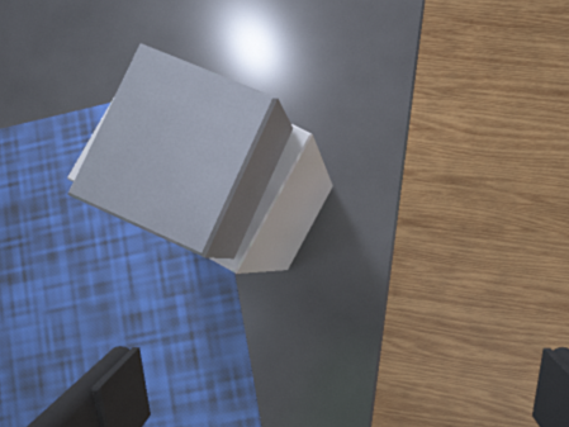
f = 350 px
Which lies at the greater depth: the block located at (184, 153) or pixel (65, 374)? Pixel (65, 374).
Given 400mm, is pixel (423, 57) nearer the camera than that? No.
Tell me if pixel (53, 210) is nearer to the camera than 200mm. No.
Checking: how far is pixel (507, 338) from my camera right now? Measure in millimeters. 838mm.
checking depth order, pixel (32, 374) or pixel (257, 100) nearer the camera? Pixel (257, 100).
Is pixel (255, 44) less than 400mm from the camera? Yes.
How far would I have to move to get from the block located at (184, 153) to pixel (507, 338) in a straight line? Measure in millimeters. 1020mm.
